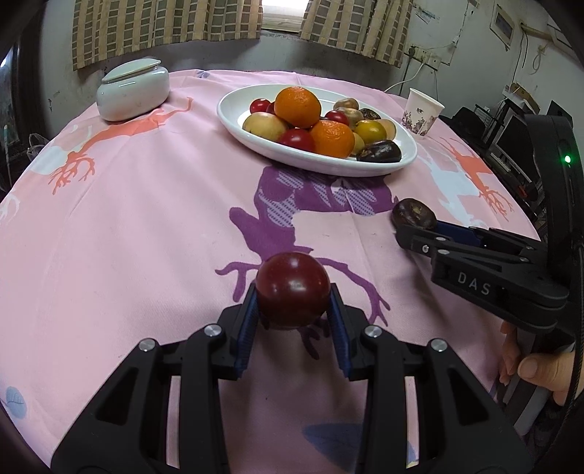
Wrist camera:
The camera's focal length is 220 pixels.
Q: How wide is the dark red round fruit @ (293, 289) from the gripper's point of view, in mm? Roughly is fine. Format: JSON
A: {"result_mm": 36}
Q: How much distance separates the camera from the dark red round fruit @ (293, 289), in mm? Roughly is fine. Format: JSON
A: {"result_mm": 98}
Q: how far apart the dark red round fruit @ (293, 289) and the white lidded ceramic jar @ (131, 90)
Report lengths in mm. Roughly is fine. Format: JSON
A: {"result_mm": 356}
